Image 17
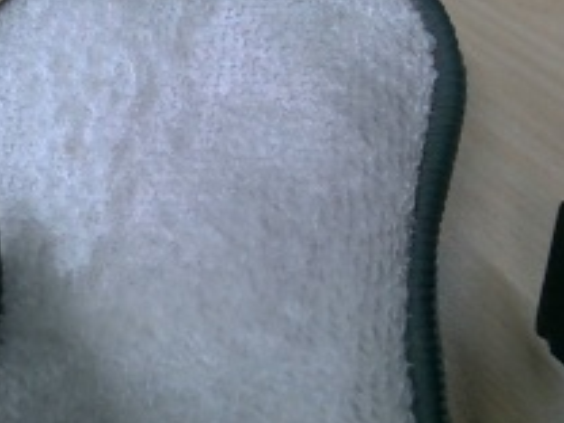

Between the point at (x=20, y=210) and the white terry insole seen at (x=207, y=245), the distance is 3 centimetres.
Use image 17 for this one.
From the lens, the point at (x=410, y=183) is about 11 centimetres away.
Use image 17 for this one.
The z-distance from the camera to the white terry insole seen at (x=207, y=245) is 11 centimetres.
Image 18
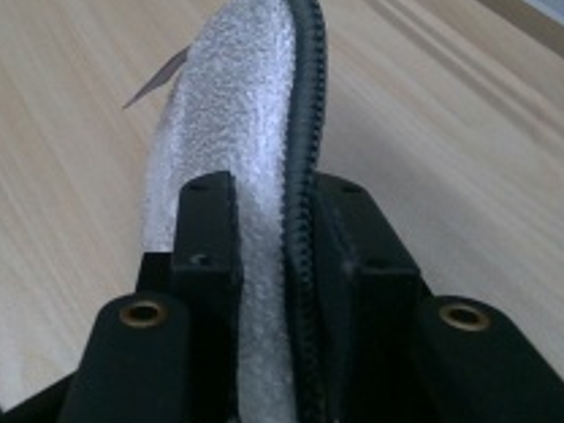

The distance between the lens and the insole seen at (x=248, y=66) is 13 centimetres.
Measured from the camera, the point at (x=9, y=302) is 19 centimetres away.
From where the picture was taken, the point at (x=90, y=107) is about 22 centimetres away.
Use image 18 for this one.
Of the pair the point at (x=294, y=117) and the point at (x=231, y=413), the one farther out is the point at (x=294, y=117).
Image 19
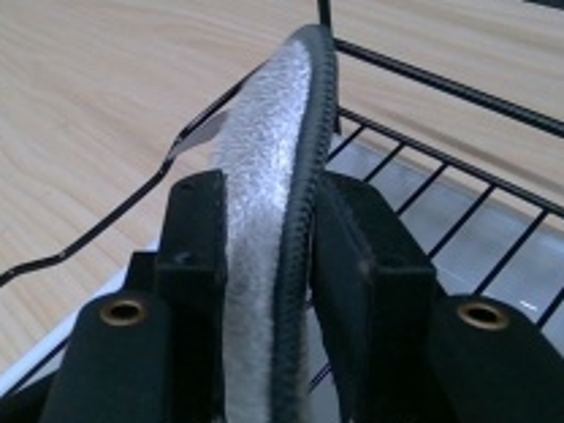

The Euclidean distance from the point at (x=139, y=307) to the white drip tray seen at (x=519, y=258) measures 16 centimetres.
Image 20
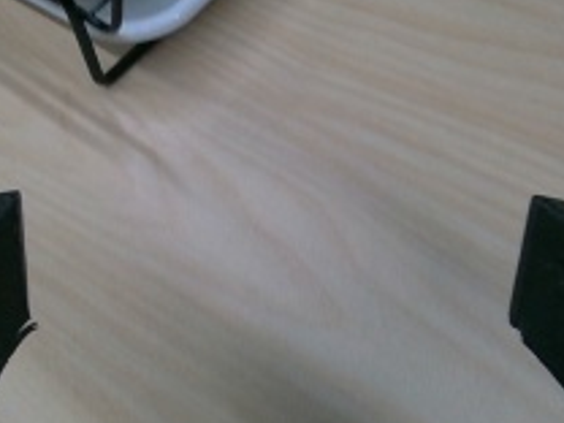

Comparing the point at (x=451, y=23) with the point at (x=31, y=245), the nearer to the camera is the point at (x=31, y=245).
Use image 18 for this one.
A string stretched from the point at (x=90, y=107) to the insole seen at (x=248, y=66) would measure 12 centimetres.
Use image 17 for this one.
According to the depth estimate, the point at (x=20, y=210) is 10 centimetres from the camera.
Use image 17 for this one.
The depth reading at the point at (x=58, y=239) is 10 centimetres.
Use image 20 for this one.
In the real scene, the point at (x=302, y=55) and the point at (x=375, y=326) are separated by 10 centimetres, point to point.
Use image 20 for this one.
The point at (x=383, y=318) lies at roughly 16 centimetres from the camera.
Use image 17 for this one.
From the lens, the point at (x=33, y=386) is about 8 centimetres away.
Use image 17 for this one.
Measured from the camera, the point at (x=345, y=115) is 11 centimetres away.
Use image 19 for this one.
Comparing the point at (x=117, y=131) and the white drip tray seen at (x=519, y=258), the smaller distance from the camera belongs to the white drip tray seen at (x=519, y=258).
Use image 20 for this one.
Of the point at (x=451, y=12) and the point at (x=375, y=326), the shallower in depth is the point at (x=375, y=326).
